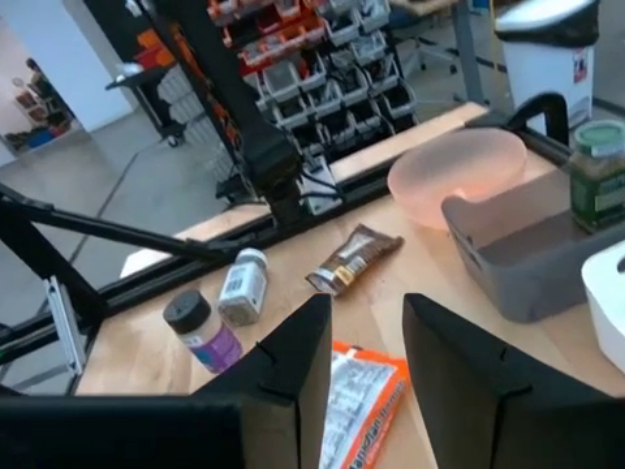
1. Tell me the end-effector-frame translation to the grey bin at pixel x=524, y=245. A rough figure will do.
211 millimetres to the right; 117 millimetres down; 340 millimetres forward
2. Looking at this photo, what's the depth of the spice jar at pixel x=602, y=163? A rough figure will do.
392 millimetres
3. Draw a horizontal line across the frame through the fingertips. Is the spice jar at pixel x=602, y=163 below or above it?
above
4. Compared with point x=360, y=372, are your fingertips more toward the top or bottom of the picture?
top
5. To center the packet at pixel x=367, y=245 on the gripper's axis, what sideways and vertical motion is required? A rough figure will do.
44 millimetres to the right; 148 millimetres down
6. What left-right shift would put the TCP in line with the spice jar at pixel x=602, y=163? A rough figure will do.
249 millimetres to the right
